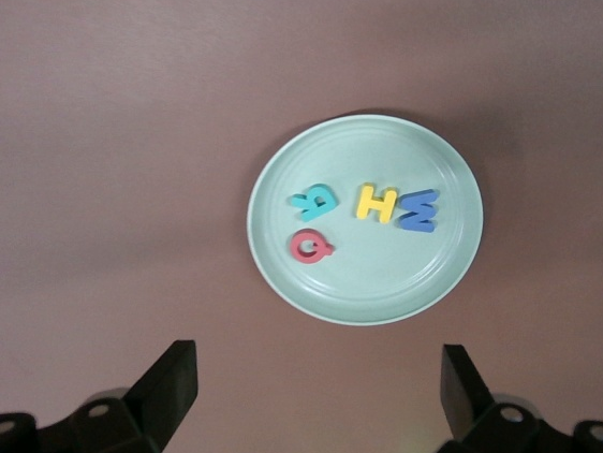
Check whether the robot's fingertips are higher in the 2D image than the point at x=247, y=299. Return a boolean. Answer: false
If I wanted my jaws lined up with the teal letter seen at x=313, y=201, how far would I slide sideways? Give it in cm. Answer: left by 1.8 cm
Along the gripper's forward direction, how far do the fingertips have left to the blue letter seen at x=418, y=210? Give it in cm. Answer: 20.6 cm
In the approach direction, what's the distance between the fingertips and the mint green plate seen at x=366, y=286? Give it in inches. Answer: 9.2 in
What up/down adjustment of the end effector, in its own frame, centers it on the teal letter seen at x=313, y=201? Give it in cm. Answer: up by 5.0 cm
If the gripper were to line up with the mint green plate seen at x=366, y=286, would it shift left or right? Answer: right
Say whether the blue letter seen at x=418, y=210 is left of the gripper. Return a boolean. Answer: false
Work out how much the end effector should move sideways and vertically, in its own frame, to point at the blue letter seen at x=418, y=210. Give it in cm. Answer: right by 7.3 cm; up by 4.1 cm
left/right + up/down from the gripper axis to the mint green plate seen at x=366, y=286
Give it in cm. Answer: right by 2.9 cm; down by 3.4 cm
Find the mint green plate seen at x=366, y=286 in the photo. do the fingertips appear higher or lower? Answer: lower
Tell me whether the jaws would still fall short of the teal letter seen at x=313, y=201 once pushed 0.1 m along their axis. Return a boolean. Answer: true
